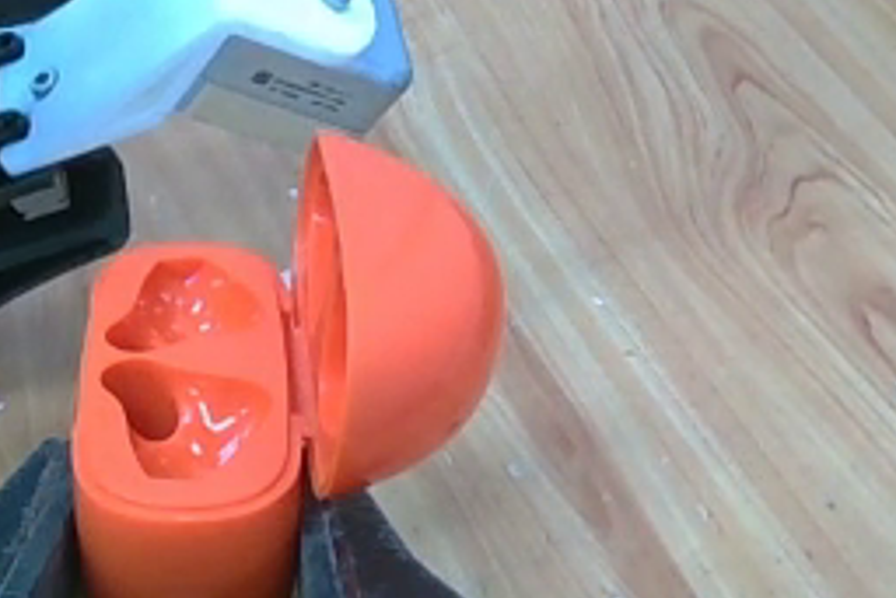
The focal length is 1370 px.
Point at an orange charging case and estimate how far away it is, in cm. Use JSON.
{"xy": [229, 379], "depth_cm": 12.7}
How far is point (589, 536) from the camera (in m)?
0.322
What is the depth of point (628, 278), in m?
0.364
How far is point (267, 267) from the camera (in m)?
0.143
